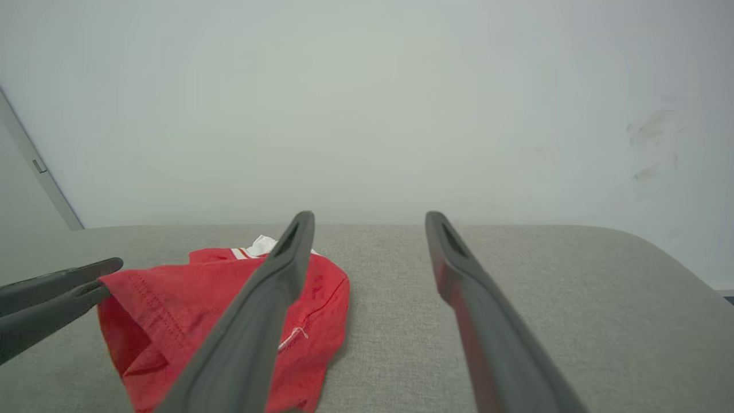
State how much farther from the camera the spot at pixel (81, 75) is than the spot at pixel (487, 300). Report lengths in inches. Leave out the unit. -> 19.7
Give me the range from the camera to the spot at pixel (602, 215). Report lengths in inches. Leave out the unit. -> 22.5
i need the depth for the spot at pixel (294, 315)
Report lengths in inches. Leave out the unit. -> 9.2
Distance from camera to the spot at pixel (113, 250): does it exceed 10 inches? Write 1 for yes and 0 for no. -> 1
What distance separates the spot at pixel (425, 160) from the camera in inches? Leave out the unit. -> 22.1
